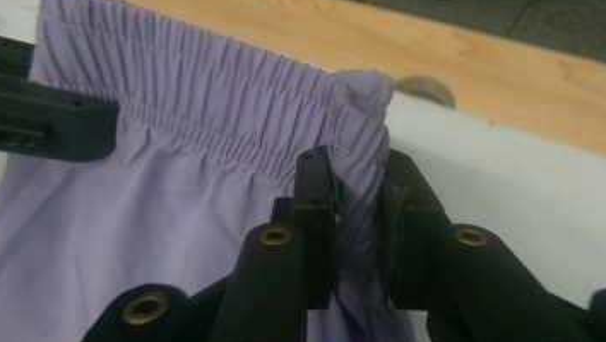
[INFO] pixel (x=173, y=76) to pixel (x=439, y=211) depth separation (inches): 1.4
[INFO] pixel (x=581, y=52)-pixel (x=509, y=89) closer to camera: pixel (x=509, y=89)
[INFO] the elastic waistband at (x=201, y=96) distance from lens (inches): 4.6
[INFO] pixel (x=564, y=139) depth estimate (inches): 9.3
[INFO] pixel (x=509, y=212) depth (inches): 7.8
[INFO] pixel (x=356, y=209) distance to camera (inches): 3.6
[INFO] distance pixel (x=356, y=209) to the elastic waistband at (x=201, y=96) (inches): 2.5
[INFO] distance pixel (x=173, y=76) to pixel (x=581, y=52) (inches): 49.5
